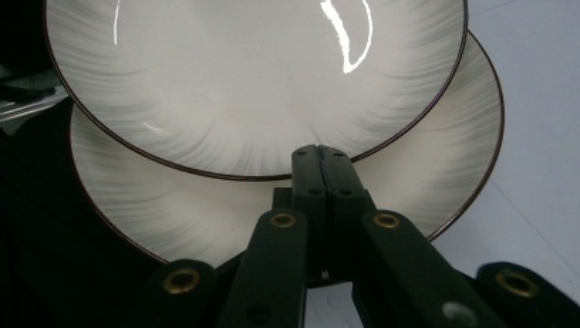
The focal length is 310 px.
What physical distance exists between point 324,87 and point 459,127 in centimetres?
7.4

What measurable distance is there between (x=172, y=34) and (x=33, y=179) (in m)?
0.153

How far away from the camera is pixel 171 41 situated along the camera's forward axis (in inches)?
6.79

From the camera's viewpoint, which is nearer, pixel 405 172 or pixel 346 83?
pixel 405 172

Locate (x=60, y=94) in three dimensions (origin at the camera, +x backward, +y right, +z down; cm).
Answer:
(-116.6, -86.8, -26.4)

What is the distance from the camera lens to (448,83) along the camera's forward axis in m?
0.123

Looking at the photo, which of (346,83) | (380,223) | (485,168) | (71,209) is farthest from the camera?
(71,209)

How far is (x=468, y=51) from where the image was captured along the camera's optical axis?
13.1 centimetres

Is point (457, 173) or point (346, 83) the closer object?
point (457, 173)

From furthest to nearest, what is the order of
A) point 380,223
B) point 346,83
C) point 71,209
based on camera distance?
point 71,209 > point 346,83 > point 380,223

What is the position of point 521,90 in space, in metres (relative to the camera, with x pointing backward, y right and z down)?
(-0.177, 0.134, -0.043)

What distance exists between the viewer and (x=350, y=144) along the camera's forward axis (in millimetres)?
149

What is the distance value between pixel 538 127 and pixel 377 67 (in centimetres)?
9.1

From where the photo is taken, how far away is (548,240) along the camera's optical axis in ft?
0.432

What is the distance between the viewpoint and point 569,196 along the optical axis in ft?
0.465

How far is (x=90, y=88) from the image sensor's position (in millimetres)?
131

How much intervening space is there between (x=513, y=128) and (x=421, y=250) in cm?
14.4

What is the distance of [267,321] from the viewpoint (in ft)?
0.153

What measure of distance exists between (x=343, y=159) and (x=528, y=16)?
0.702ft

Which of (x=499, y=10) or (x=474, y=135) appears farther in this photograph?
(x=499, y=10)

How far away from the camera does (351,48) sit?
0.581 feet

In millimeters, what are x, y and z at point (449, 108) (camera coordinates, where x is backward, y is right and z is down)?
(-128, 67, -23)

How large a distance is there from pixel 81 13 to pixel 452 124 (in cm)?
17.3
